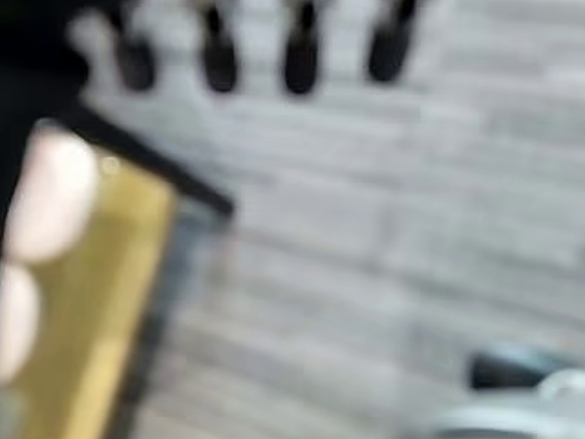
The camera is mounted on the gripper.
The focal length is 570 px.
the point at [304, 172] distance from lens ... 66.8 cm
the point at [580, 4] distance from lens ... 61.4 cm
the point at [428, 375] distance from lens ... 58.7 cm
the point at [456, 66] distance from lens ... 64.0 cm
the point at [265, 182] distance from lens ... 67.9 cm
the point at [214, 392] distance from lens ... 64.6 cm
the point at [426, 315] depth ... 59.8 cm
